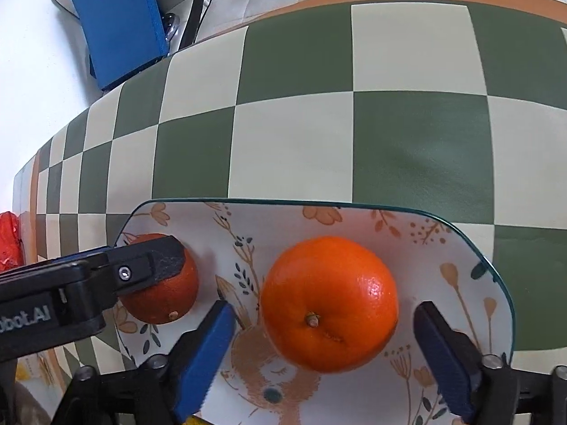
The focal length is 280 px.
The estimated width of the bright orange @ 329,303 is 57 mm.
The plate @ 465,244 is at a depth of 110 mm.
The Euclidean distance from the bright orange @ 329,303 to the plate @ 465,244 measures 63 mm.
